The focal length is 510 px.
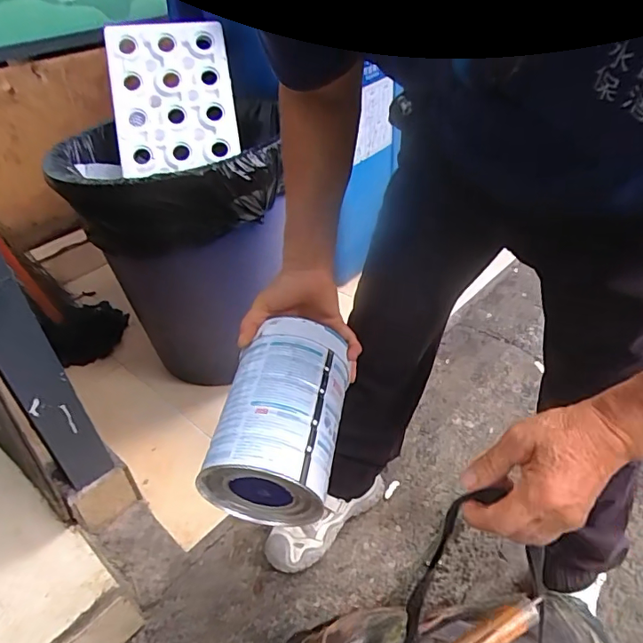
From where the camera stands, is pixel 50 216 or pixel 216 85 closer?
pixel 216 85

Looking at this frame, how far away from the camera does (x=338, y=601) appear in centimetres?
83.6

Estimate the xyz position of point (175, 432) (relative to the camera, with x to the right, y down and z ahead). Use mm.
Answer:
(-322, 246, 1117)

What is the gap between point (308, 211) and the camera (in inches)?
21.29

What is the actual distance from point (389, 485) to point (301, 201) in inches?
25.01

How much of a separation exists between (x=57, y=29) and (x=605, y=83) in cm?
161.1

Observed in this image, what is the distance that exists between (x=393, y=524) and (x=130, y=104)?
1005 millimetres

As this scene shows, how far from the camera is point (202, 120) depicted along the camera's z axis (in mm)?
1109

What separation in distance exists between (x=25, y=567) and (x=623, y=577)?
1.007m

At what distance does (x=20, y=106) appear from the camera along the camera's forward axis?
1.381 meters

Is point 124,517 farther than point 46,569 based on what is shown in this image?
Yes

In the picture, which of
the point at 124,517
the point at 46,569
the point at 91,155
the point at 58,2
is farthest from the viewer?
the point at 58,2

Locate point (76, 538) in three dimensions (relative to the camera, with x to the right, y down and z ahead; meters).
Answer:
(-0.416, 0.370, 0.862)

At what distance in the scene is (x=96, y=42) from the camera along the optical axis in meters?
1.488

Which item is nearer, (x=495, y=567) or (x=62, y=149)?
(x=495, y=567)

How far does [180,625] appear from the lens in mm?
820

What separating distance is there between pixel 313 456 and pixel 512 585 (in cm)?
61.1

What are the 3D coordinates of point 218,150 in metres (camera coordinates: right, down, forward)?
(-0.226, -0.377, 1.117)

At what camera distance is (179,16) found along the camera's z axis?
3.918 feet

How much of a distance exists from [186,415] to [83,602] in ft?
1.418

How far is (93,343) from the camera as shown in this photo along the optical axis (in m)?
1.373

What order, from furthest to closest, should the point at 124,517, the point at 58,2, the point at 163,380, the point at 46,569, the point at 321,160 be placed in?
the point at 58,2 → the point at 163,380 → the point at 124,517 → the point at 46,569 → the point at 321,160

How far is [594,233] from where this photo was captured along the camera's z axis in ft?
1.589
